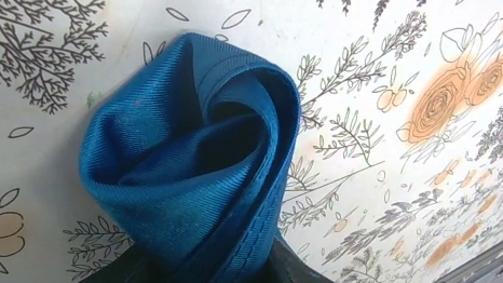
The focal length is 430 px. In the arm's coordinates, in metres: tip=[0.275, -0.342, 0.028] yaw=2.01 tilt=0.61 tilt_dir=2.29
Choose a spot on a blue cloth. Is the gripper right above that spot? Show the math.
Blue cloth: at (187, 150)
Going straight down, the gripper lands at: (194, 220)
Offset right in the image ≈ -0.011 m
Offset up in the image ≈ 0.047 m
Image right, in the arm's axes = (cos(yaw), sin(yaw)) = (cos(2.01), sin(2.01)) = (-0.425, 0.905)
Image up, in the arm's axes = (-sin(yaw), cos(yaw)) = (-0.905, -0.425)
Move = offset right × image right + offset up × image up = -0.011 × (-0.425, 0.905) + 0.047 × (-0.905, -0.425) = (-0.038, -0.030) m
Target = tip + move = (0.275, -0.342) + (-0.038, -0.030) = (0.237, -0.372) m
Distance to move = √((-0.038)² + (-0.030)²) = 0.048 m
Lined up (within 0.02 m)? 0.048 ≥ 0.02, so no
